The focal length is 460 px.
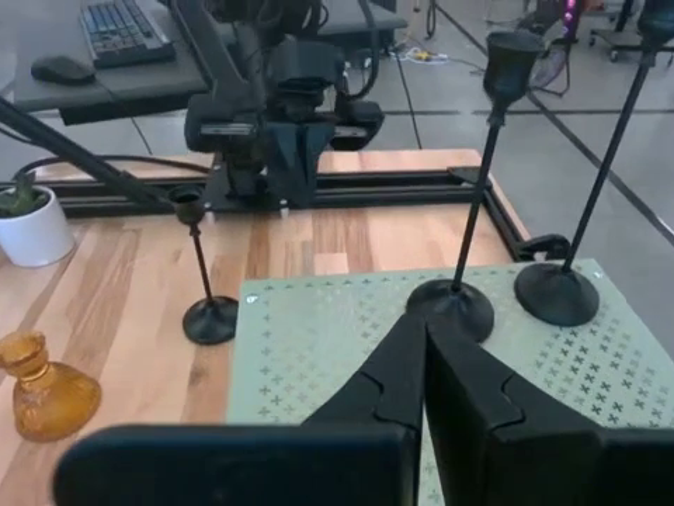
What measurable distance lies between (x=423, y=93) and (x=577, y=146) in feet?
3.888

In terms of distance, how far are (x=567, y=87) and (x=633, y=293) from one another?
2335 mm

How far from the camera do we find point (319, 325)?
34.6 centimetres

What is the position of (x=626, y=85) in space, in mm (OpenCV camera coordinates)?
(2377, -1377, 3541)

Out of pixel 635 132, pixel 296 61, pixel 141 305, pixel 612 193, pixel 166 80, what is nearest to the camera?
pixel 296 61

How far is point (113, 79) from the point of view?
0.908 meters

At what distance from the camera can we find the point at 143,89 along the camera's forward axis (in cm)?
88.5

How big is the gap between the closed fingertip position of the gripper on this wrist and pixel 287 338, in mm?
241

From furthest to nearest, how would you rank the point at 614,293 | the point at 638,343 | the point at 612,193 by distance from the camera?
1. the point at 612,193
2. the point at 614,293
3. the point at 638,343

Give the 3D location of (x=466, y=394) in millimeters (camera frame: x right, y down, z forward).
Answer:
(20, 21, 67)

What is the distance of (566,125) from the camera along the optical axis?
9.721ft

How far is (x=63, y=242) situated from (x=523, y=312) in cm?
56.2

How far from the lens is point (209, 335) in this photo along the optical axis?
1.661 feet

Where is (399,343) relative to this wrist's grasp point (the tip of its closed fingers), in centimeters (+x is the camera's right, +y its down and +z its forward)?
(-0.9, -0.2, -2.1)

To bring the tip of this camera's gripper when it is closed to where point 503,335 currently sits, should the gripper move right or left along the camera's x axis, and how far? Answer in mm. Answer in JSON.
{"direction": "right", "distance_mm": 105}

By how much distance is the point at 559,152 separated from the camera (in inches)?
105.34

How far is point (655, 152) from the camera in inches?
106.15

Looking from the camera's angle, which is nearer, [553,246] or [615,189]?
[553,246]

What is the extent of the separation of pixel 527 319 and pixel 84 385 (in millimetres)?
401

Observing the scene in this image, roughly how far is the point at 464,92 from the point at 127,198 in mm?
3175

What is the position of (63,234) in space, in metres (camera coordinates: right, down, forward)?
(-0.344, -0.024, 0.614)

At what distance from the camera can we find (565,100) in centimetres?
330.5

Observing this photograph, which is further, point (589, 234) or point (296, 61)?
point (589, 234)

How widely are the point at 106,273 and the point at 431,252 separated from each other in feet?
1.366

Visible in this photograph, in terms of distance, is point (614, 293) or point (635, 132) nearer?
point (614, 293)

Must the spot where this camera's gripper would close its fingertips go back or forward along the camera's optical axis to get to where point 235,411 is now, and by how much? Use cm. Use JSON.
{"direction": "forward", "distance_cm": 18.5}

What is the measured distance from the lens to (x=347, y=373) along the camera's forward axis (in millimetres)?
313
